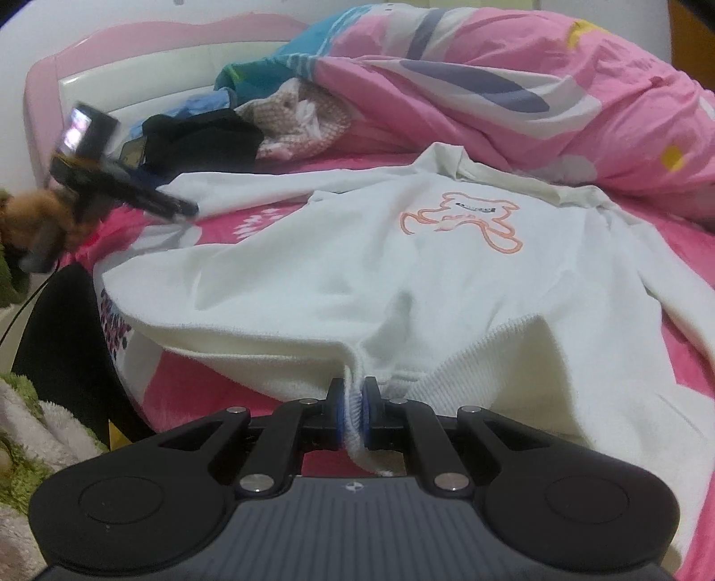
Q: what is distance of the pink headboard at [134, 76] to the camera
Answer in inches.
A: 31.8
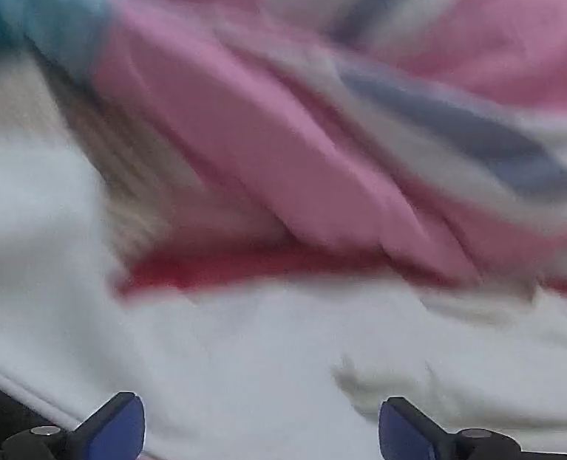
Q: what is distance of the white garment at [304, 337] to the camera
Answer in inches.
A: 16.1
